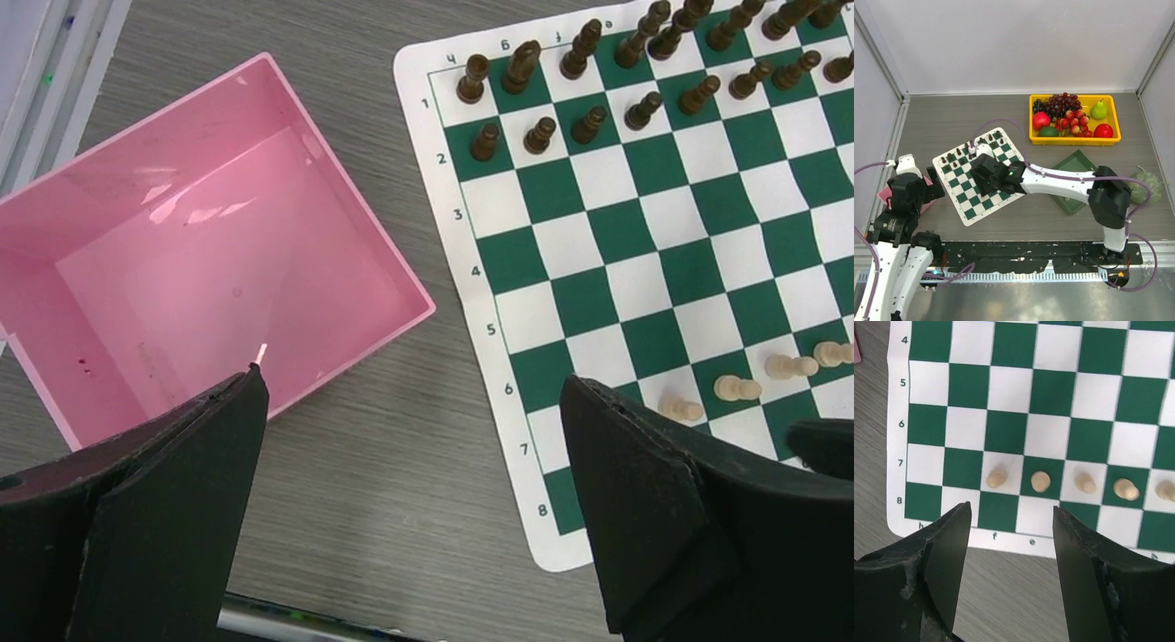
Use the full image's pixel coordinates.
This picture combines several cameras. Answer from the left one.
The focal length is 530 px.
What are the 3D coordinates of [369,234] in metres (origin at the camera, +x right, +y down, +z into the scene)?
(-0.031, -0.047, 0.279)

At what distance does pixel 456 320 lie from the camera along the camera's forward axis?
317 millimetres

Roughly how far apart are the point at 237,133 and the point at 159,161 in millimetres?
44

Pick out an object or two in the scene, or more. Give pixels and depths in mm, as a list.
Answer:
- empty pink box (200, 255): 306 mm

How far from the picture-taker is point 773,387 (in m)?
0.329

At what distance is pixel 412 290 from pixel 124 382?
173 mm

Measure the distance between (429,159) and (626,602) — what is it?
272mm

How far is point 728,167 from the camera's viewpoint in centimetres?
34.1

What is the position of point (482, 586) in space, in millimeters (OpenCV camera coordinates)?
(31, 152, 303)

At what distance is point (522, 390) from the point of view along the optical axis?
31.5 cm

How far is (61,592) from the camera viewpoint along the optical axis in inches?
2.45

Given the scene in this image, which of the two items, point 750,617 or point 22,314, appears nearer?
point 750,617

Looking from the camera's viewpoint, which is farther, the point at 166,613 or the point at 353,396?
the point at 353,396

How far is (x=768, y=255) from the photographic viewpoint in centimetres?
33.7

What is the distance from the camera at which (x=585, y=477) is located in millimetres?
132

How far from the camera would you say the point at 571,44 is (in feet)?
1.114

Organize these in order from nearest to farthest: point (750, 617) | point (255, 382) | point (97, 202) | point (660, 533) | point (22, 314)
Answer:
point (750, 617) < point (660, 533) < point (255, 382) < point (22, 314) < point (97, 202)

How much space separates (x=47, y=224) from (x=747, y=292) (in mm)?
406
